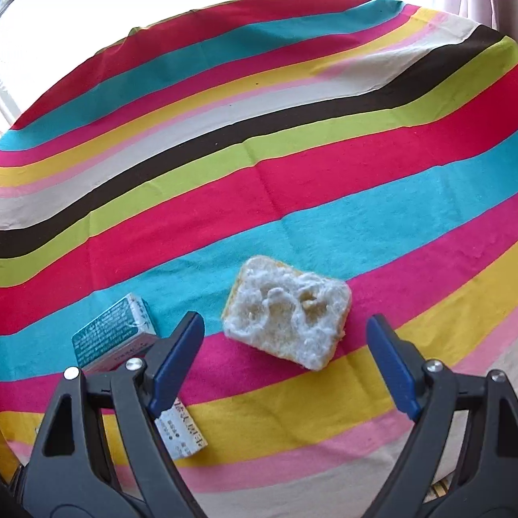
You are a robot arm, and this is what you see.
If the white pack is struck on the side facing away from the sponge, which way does it get knocked from the camera's view, left or right? -> right
To centre the white pack in view, should the wrist camera pan right or left? -> left
In a selfie-style mirrored version of this photo, is the teal box located at (113,333) on the left side? -> no
Trimming the image from the bottom edge upward, which of the sponge or the white pack stays visible longer? -> the sponge
